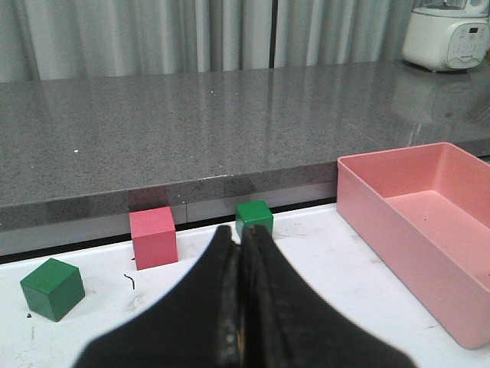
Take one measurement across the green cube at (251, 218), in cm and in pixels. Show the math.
Actual size ≈ 6.2 cm
Edge pixels: (235, 221), (273, 216)
Size in pixels = √((273 - 235)² + (221 - 216)²) = 38 px
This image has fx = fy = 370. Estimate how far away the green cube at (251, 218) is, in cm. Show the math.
Distance = focal length · actual size / size in pixels = 370 · 6.2 / 38 = 60.4 cm
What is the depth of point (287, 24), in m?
1.166
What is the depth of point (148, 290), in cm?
50.7
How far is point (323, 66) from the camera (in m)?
1.235
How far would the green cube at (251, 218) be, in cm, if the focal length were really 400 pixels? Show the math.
Distance = focal length · actual size / size in pixels = 400 · 6.2 / 38 = 65.3 cm
